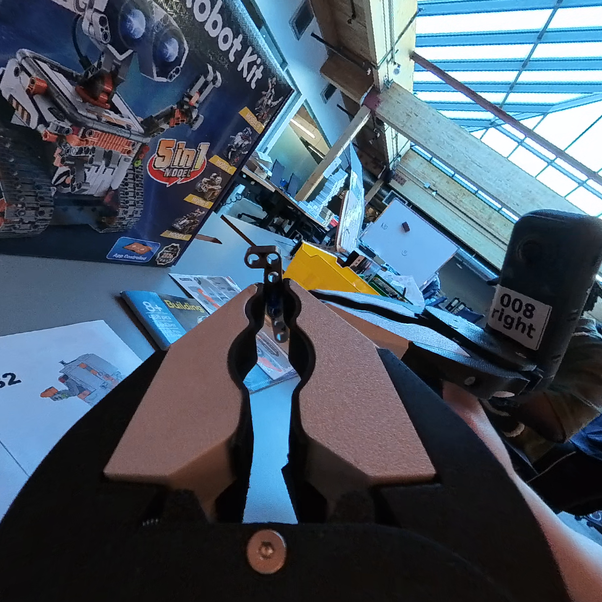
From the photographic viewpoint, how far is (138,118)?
22.5 centimetres

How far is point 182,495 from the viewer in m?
0.058

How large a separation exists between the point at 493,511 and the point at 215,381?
0.203 feet

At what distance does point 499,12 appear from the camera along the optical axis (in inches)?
196.61

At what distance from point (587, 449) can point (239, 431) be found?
138.6 centimetres

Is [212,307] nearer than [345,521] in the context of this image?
No

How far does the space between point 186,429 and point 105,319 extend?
0.204 m

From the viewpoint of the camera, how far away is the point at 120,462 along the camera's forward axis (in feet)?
0.206

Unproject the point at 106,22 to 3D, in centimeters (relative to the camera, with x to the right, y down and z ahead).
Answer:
(-10.3, -14.5, 17.7)

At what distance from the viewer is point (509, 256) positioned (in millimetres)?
226

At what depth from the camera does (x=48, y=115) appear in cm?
18.2

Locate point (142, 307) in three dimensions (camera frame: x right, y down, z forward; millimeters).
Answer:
(-131, 6, 268)

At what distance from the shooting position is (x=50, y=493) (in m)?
0.057

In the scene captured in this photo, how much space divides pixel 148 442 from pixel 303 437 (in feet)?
0.106

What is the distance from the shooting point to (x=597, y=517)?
4299mm

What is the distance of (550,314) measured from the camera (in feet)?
0.676

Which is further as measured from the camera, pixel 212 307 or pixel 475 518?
pixel 212 307

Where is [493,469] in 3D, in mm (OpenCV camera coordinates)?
(37, 33, 66)

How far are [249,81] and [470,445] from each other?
12.05 inches

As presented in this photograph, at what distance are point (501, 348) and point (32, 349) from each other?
0.268 m
